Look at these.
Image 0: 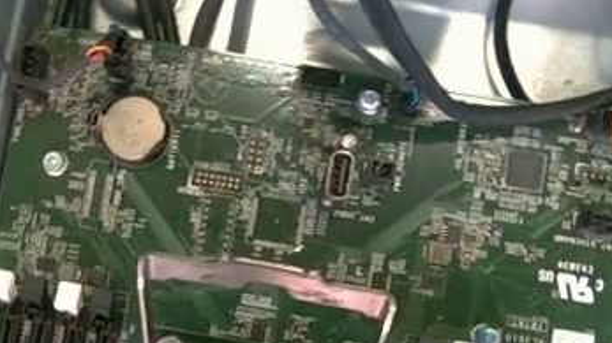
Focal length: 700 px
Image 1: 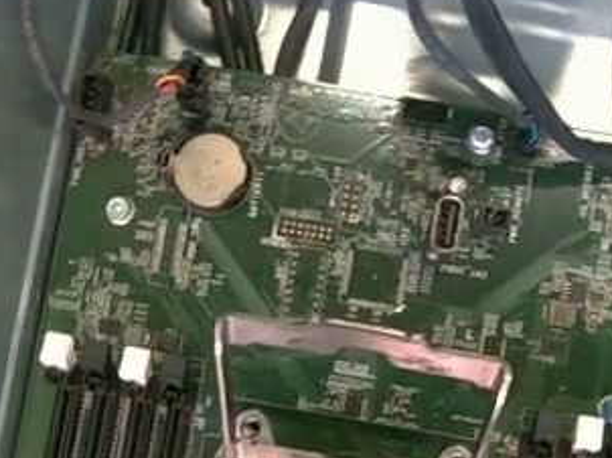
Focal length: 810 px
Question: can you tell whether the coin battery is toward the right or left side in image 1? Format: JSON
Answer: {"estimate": "left"}

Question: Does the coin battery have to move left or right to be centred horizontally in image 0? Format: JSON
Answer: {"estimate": "right"}

